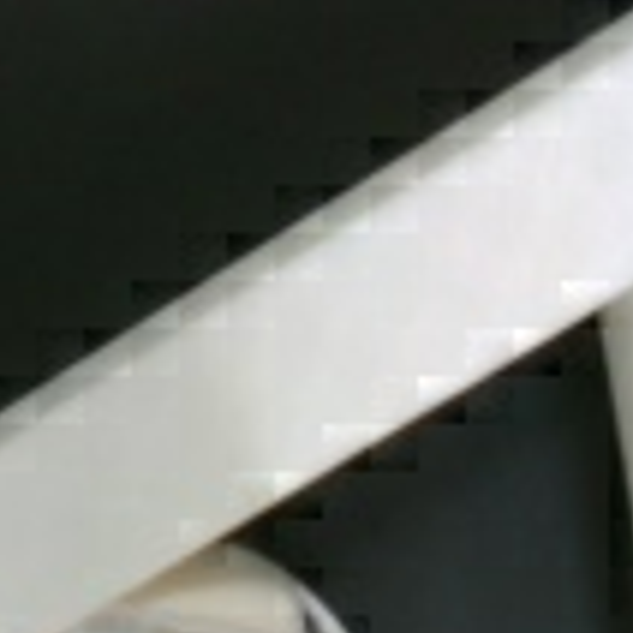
Question: is the spot at pixel [14, 98] further away than 30 centimeters from cam
True or false?
Answer: False

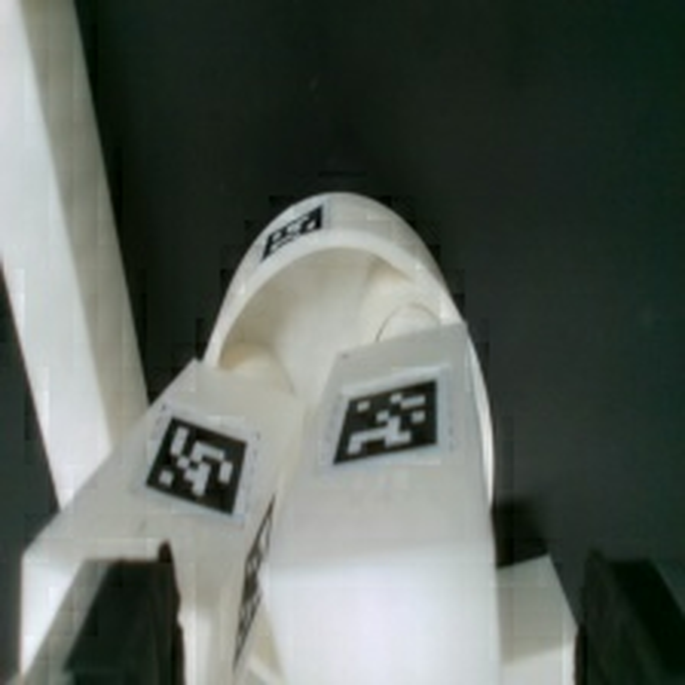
Question: is the spot at pixel [108, 396] further away than 20 centimeters from cam
True or false?
Answer: False

